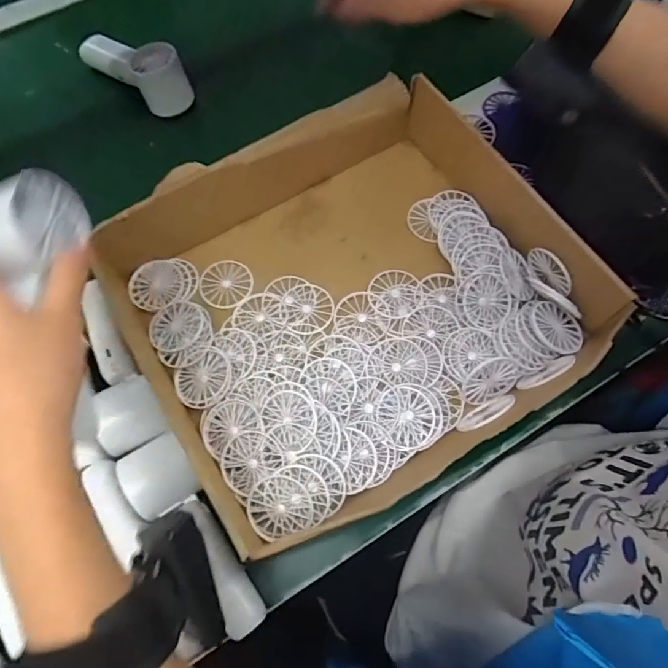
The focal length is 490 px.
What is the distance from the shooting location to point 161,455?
378 mm

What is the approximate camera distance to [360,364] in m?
0.42

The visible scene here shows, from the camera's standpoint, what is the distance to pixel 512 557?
0.36 m

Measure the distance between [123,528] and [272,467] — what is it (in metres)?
0.12

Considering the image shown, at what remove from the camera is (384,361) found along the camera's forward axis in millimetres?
416

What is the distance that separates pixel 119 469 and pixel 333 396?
0.562 ft

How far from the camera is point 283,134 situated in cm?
44.9

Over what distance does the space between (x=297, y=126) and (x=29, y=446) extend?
1.150ft

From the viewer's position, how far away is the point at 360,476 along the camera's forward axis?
1.241 ft

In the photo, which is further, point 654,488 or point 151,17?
point 151,17

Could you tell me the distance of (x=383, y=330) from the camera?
44.2cm

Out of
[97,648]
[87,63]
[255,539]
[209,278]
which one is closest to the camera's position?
[97,648]

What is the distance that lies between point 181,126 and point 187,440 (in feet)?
1.24

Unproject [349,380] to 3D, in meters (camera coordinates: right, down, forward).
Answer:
(0.013, 0.039, 0.407)

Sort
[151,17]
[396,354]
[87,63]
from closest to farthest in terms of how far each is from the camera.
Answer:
[396,354]
[87,63]
[151,17]

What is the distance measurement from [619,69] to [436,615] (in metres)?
0.43

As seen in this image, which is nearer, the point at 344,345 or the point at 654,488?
the point at 654,488

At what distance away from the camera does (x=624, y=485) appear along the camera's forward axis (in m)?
0.31

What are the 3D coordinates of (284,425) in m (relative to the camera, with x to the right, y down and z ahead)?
(-0.039, 0.073, 0.388)

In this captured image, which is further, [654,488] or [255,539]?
[255,539]

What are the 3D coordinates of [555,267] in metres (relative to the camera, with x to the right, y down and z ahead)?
(0.193, -0.057, 0.423)

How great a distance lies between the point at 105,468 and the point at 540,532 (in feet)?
1.04

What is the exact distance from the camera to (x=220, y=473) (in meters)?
0.39
